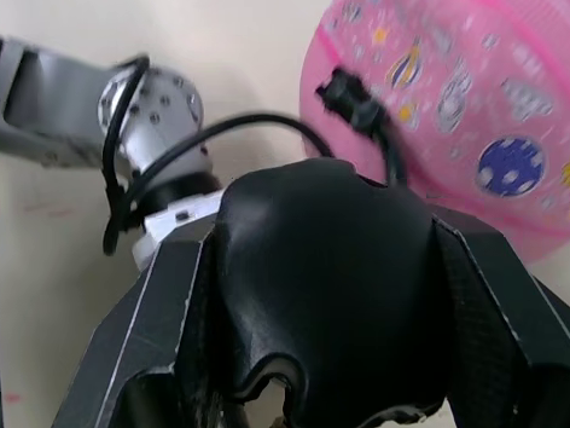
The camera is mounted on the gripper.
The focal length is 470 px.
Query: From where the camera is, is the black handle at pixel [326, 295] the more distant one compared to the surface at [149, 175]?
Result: no
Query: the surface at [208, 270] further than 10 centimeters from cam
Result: no
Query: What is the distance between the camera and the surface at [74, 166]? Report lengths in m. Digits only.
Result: 0.279
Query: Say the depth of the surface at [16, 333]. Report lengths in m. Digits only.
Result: 0.275
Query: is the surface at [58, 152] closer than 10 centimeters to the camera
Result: no
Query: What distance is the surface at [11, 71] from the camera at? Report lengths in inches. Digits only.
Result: 9.3
